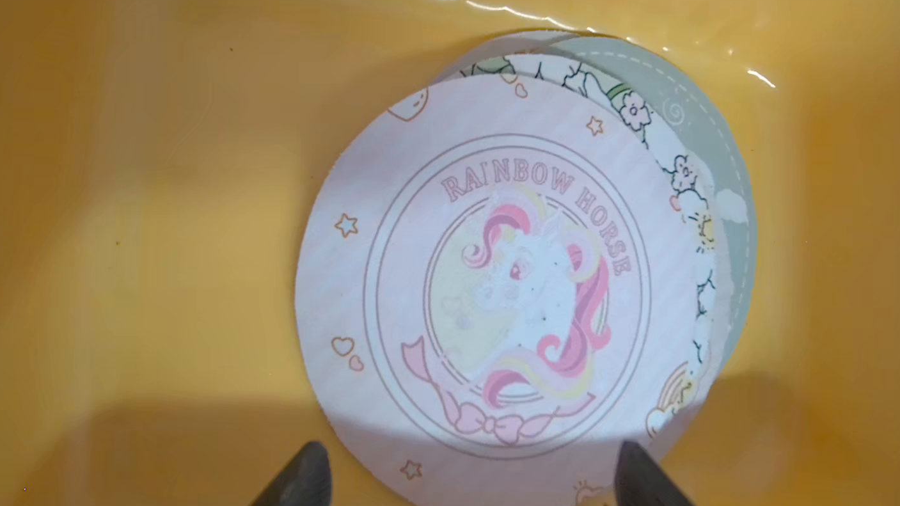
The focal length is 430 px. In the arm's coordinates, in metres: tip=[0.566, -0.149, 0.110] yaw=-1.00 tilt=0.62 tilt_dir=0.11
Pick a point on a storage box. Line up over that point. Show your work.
Storage box: pixel (69, 36)
Spot straight below the gripper: (413, 373)
Error right in the picture ≈ -0.109 m
Error up in the picture ≈ 0.106 m
Picture right, in the arm's axes = (cos(yaw), sin(yaw)) = (cos(-1.00), sin(-1.00)) = (0.540, -0.841)
Picture up, in the arm's axes = (-sin(yaw), cos(yaw)) = (0.841, 0.540)
Move = error right · picture right + error up · picture up = -0.109 · (0.540, -0.841) + 0.106 · (0.841, 0.540) = (0.030, 0.149) m
Goal = tip + move = (0.566, -0.149) + (0.030, 0.149) = (0.596, 0.000) m
Distance to move = √(0.030² + 0.149²) = 0.152 m
Lined up before moving (within 0.02 m)? 0.152 ≥ 0.02, so no
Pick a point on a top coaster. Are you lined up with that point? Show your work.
Top coaster: pixel (489, 302)
Spot straight below the gripper: (413, 373)
Error right in the picture ≈ 0.030 m
Error up in the picture ≈ 0.025 m
Picture right, in the arm's axes = (cos(yaw), sin(yaw)) = (cos(-1.00), sin(-1.00)) = (0.540, -0.841)
Picture up, in the arm's axes = (-sin(yaw), cos(yaw)) = (0.841, 0.540)
Move = error right · picture right + error up · picture up = 0.030 · (0.540, -0.841) + 0.025 · (0.841, 0.540) = (0.037, -0.012) m
Goal = tip + move = (0.566, -0.149) + (0.037, -0.012) = (0.603, -0.161) m
Distance to move = √(0.037² + (-0.012)²) = 0.039 m
Lined up (within 0.02 m)? 0.039 ≥ 0.02, so no
